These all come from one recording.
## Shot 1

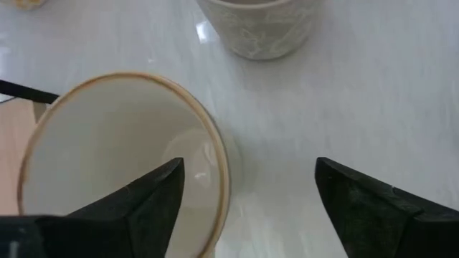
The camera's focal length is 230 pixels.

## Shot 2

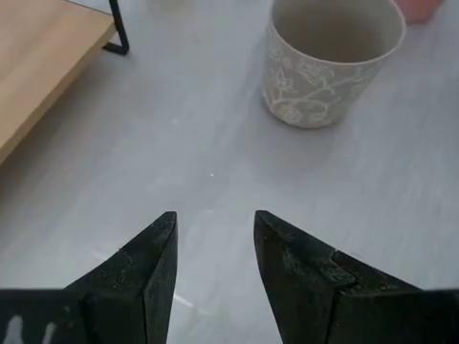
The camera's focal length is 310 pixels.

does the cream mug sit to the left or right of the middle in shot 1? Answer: Left.
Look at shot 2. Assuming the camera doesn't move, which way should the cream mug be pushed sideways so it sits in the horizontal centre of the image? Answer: Left.
